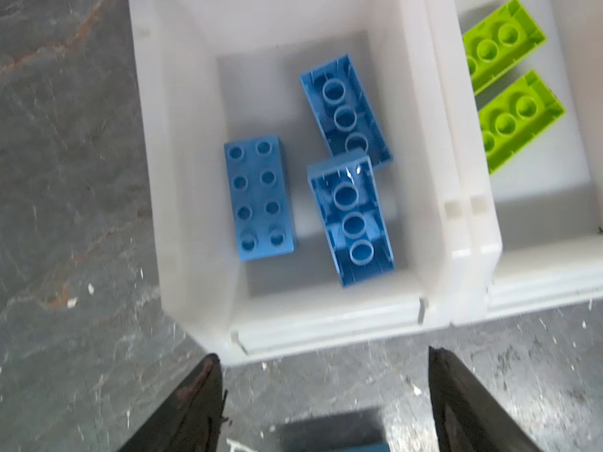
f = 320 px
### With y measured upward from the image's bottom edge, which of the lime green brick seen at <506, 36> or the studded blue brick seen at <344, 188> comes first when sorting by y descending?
The lime green brick

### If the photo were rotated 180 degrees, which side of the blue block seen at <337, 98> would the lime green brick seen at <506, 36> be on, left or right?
Left

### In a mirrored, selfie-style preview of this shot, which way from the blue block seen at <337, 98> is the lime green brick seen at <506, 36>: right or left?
Left

